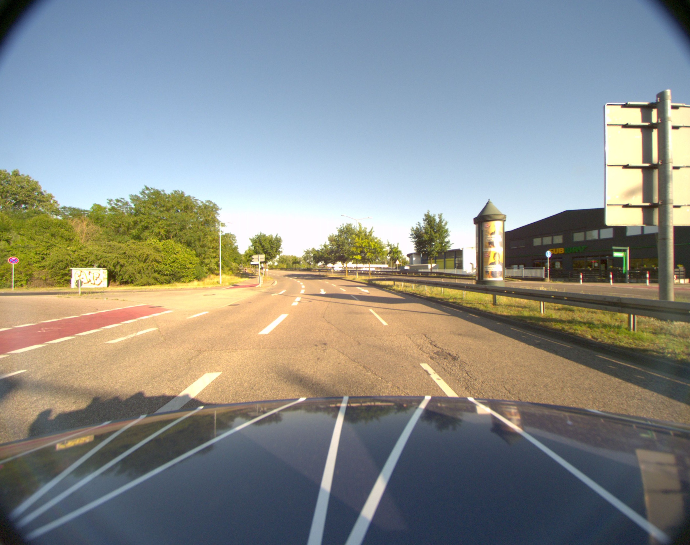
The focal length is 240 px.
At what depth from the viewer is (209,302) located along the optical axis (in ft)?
46.0

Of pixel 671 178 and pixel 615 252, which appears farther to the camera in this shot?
pixel 615 252

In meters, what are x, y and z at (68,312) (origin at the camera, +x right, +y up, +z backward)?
(-12.24, -1.65, -10.66)

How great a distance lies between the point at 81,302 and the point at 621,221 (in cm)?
2382

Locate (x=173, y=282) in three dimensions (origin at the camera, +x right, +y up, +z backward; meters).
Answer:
(-21.44, -0.91, -30.07)

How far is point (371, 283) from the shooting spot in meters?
24.8

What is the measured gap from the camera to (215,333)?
6.98m

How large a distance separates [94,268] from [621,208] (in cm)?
4037

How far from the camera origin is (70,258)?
25.0 m

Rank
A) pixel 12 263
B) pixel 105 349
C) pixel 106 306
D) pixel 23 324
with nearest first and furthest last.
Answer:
pixel 105 349
pixel 23 324
pixel 106 306
pixel 12 263

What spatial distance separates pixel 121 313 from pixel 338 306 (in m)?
9.46

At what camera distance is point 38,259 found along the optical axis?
25299 mm

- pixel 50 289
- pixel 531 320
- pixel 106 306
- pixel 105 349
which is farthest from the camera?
pixel 50 289

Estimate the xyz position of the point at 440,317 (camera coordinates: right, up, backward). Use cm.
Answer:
(320, -144, -819)

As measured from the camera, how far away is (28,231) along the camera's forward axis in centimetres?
2818

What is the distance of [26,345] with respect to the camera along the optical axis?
596 cm

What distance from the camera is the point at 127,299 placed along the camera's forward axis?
1568 centimetres

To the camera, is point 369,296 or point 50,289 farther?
point 50,289

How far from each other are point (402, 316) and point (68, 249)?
3930 cm

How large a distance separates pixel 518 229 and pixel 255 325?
39762 millimetres

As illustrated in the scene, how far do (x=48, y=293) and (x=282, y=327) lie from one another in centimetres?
2702

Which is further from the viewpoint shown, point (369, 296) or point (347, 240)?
point (347, 240)

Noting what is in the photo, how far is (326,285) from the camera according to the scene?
26081 mm
